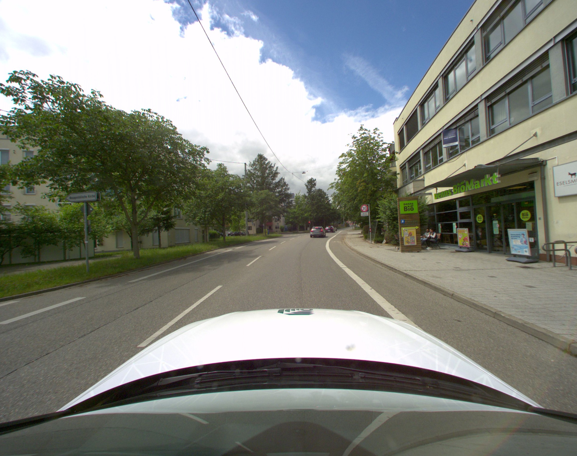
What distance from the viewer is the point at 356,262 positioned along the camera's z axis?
31.0 ft

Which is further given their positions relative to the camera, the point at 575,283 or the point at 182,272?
the point at 182,272

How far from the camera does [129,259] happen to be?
39.4ft

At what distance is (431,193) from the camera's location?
47.8 feet

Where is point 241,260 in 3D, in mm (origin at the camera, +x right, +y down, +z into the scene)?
(-2507, 1621, 10558)

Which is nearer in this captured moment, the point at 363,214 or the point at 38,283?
the point at 38,283

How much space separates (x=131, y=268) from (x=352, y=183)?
19.1 meters

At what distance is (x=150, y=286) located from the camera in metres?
6.27

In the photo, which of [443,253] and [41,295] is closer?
[41,295]

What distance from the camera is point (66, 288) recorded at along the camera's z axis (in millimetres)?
6812

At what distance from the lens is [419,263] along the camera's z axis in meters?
8.32

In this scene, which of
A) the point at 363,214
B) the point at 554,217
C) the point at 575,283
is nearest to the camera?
the point at 575,283

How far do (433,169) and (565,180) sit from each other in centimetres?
792

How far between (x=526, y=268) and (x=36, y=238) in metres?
26.2

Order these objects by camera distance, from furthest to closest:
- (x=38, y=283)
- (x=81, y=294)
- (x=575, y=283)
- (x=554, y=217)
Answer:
(x=554, y=217), (x=38, y=283), (x=81, y=294), (x=575, y=283)

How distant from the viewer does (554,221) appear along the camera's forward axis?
7197 millimetres

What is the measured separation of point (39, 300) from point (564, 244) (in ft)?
49.6

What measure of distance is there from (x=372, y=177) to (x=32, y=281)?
21.3m

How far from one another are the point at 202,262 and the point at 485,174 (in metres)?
13.3

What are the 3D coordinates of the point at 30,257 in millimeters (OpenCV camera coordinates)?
(-17805, 2053, 14645)

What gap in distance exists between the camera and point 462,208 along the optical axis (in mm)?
11667

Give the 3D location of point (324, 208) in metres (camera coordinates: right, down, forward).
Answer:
(10.47, -6.02, 71.26)

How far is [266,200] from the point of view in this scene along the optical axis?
36099mm
